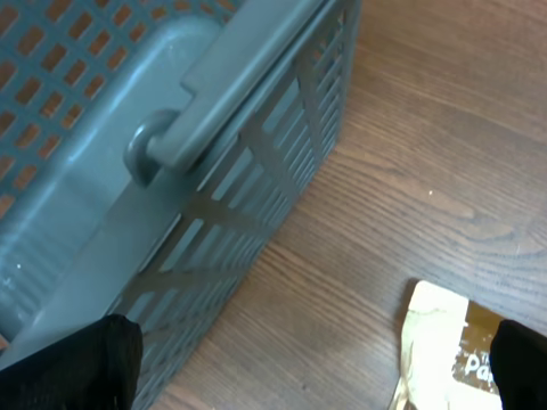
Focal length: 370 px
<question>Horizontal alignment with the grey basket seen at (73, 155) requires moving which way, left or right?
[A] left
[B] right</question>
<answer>[A]</answer>
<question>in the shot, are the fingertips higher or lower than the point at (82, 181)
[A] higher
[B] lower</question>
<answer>[B]</answer>
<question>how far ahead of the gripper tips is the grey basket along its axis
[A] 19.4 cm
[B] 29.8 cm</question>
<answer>[B]</answer>
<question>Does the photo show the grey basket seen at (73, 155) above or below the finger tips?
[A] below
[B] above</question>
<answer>[B]</answer>
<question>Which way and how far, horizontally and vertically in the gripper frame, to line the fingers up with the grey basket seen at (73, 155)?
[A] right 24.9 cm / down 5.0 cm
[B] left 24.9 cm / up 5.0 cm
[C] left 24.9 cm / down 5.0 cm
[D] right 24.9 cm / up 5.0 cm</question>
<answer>[C]</answer>
